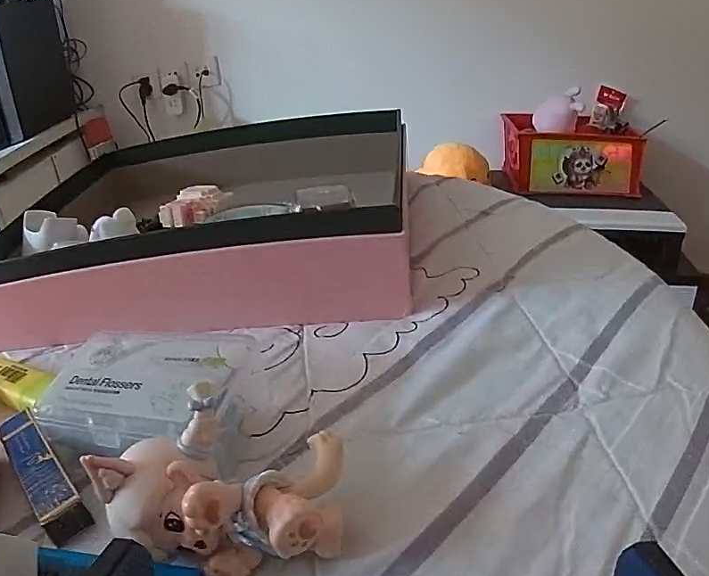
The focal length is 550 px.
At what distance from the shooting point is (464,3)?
1263 millimetres

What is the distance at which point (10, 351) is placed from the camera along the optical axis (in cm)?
30.3

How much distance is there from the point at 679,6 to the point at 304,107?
107.3 cm

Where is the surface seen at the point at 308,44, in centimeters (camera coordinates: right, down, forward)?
(-12.4, -64.5, 134.0)

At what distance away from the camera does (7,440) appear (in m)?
0.205

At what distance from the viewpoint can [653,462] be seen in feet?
0.555

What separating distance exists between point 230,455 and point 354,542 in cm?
5.7

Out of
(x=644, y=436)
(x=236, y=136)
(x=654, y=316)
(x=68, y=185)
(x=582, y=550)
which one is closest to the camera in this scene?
(x=582, y=550)

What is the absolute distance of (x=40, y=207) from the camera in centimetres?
38.0

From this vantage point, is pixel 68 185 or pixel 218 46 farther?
pixel 218 46

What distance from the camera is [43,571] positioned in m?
0.141

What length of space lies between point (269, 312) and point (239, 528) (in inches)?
5.69

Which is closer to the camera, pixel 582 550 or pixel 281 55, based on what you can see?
pixel 582 550

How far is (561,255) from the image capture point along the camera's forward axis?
31.1cm

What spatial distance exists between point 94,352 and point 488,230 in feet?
0.808

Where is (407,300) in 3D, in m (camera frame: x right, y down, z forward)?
(0.026, 0.006, 0.270)

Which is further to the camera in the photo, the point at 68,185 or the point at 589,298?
the point at 68,185

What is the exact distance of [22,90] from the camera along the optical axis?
1122 mm

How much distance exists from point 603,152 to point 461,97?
39.6cm

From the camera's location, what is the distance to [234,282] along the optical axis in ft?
0.891

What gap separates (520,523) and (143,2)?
156.1 centimetres

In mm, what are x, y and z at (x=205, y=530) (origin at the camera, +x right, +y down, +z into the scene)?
(-42, 65, 136)

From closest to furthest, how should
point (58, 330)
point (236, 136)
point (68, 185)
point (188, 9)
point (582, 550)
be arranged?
point (582, 550), point (58, 330), point (68, 185), point (236, 136), point (188, 9)
